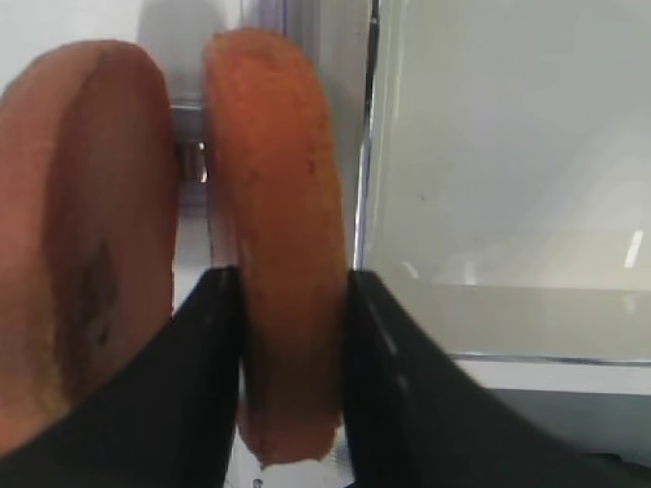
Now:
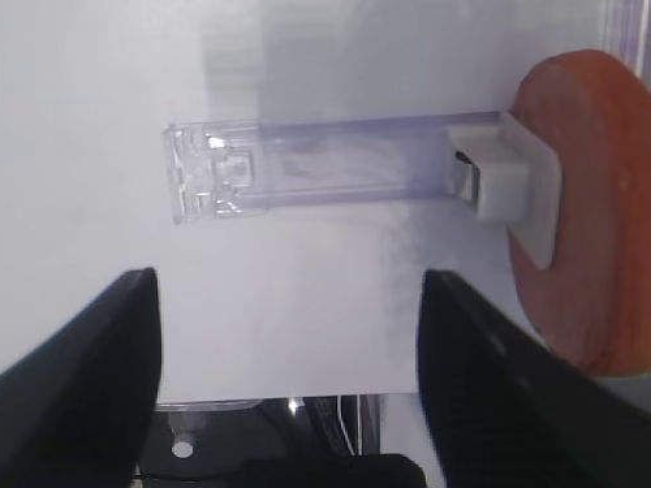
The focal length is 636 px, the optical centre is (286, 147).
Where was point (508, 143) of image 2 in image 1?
hidden
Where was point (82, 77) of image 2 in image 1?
out of view
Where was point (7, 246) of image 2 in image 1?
out of view
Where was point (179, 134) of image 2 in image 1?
out of view
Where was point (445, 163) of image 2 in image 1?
hidden
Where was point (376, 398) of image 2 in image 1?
hidden
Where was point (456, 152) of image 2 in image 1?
hidden
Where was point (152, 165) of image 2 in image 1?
out of view
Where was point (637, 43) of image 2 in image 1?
hidden
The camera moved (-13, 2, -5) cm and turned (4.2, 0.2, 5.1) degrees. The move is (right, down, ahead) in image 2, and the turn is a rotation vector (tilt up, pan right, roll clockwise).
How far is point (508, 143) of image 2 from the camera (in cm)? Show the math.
In image 1: hidden, so can't triangulate
Estimated depth ≈ 22.1 cm
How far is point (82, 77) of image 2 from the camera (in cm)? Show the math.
In image 1: out of view, so can't triangulate
Estimated depth ≈ 24.0 cm
